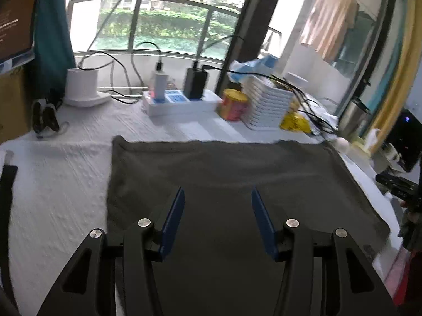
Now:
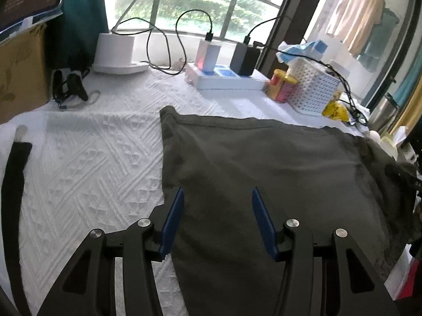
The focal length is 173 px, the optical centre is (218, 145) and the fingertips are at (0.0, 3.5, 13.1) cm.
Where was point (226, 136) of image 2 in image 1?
[165, 160]
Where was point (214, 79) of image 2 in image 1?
[164, 106]
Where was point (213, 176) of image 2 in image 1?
[145, 195]
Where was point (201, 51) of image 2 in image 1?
[152, 81]
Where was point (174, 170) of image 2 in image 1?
[116, 190]
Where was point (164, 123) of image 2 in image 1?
[113, 151]
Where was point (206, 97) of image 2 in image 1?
[155, 124]
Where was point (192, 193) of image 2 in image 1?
[133, 211]
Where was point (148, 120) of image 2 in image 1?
[103, 148]
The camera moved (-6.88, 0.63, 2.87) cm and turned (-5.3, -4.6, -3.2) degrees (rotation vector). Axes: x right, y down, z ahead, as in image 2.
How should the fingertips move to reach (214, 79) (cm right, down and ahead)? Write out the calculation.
Same point in image 1: (164, 106)
Lens distortion: too large to triangulate
Estimated depth ≈ 29.4 cm
Right of the camera ≈ -0.7 cm
Down from the camera ≈ -12.0 cm
Offset = (right, down, depth) − fingertips = (-0.7, -12.0, 29.4) − (0.0, 3.5, 13.1) = (-0.7, -15.5, 16.3) cm
Between the fingers? no
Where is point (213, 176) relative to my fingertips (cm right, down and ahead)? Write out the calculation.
Same point in image 1: (145, 195)
Lens distortion: too large to triangulate
Estimated depth ≈ 16.8 cm
Right of the camera = (x − centre x) × depth / focal length = (213 − 218) × 16.8 / 173 = -0.5 cm
Down from the camera = (y − centre y) × depth / focal length = (176 − 145) × 16.8 / 173 = 3.0 cm
Offset = (right, down, depth) − fingertips = (-0.5, 3.0, 16.8) − (0.0, 3.5, 13.1) = (-0.5, -0.5, 3.7) cm
Between the fingers? no
